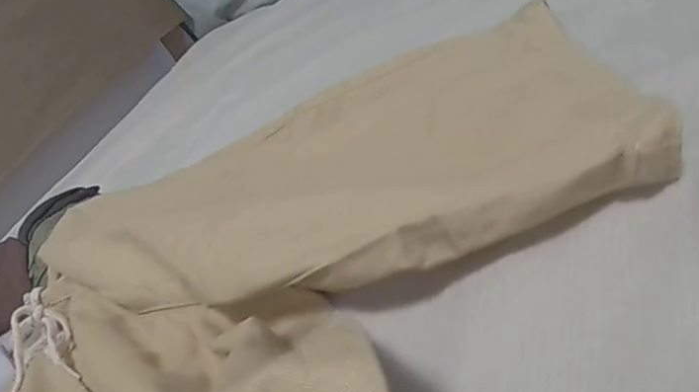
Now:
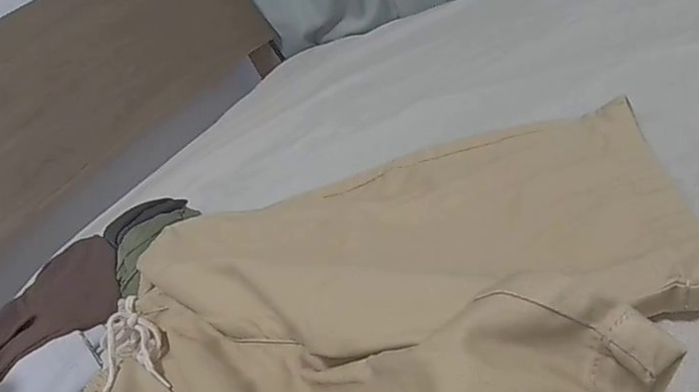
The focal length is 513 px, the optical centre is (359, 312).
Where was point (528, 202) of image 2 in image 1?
[444, 111]
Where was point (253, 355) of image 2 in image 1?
[157, 326]
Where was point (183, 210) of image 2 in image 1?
[91, 195]
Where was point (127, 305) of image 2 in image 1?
[32, 298]
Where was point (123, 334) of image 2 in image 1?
[30, 330]
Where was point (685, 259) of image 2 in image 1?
[629, 125]
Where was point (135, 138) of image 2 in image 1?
[50, 138]
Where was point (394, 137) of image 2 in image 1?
[304, 84]
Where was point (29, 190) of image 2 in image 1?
out of view
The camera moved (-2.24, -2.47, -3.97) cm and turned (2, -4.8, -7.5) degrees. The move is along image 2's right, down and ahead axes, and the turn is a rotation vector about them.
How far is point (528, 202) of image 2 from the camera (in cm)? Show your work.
In image 1: (444, 111)
Lens distortion: too large to triangulate
Depth by eye ≈ 31.0 cm
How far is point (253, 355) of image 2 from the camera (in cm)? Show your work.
In image 1: (157, 326)
Lens distortion: too large to triangulate
Depth by eye ≈ 32.2 cm
